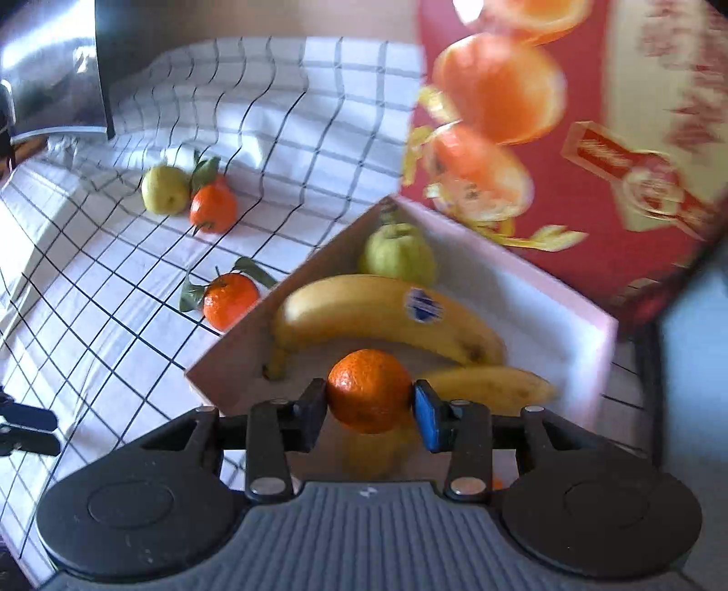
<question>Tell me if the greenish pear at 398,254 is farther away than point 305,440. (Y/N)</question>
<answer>Y.</answer>
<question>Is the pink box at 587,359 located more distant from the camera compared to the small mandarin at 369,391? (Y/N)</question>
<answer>Y.</answer>
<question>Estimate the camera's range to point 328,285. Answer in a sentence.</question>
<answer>The distance between the camera and point 328,285 comes out to 192 mm.</answer>
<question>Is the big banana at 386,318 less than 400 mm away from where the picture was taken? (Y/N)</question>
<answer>Y.</answer>
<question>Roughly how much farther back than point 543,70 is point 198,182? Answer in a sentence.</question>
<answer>The front-to-back separation from point 543,70 back to point 198,182 is 160 mm.</answer>
